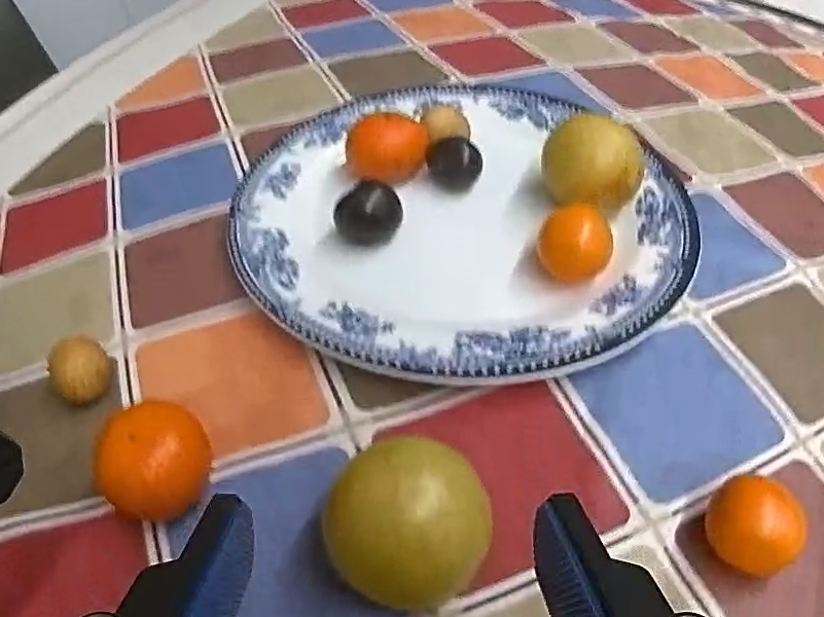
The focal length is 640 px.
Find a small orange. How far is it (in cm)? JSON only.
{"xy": [152, 457], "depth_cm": 18.0}
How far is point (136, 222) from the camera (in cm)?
30.9
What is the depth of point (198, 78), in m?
0.422
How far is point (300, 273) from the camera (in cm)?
26.1
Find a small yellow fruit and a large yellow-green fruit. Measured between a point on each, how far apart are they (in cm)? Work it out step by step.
Small yellow fruit: pixel (77, 364), depth: about 22.0 cm
Large yellow-green fruit: pixel (409, 512), depth: about 15.7 cm
Difference in the image plane: about 12.9 cm
Depth difference = 22.0 - 15.7 = 6.3 cm
Distance = sqrt(difference in the image plane^2 + depth difference^2) = sqrt(12.9^2 + 6.3^2) = 14.4 cm
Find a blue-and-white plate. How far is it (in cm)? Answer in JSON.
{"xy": [449, 303], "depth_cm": 25.4}
